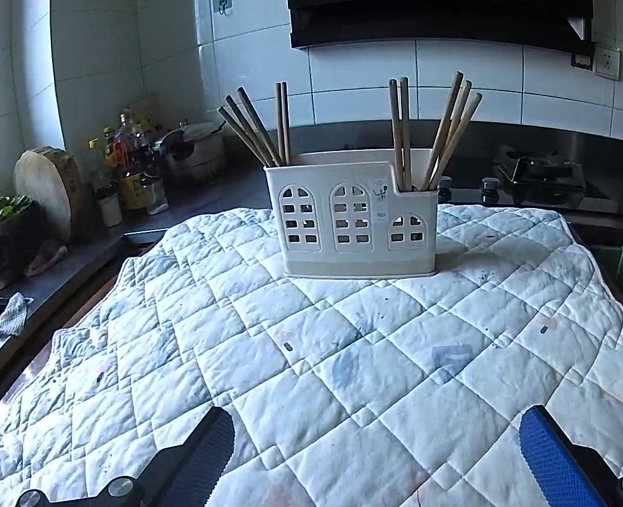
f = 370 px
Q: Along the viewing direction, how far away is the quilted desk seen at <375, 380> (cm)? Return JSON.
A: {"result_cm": 29.2}
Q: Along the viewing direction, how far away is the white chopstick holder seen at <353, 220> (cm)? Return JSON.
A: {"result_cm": 41.1}
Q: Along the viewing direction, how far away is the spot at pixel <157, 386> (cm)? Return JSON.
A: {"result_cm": 32.1}
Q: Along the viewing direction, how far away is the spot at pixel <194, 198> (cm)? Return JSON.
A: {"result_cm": 100.0}
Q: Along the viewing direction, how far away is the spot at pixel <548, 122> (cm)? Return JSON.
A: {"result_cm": 93.7}
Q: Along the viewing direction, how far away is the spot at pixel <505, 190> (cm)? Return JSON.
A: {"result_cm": 73.8}
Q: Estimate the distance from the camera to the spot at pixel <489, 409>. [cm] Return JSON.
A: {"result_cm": 24.0}
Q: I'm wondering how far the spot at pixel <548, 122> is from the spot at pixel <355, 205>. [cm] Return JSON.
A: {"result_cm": 93.9}
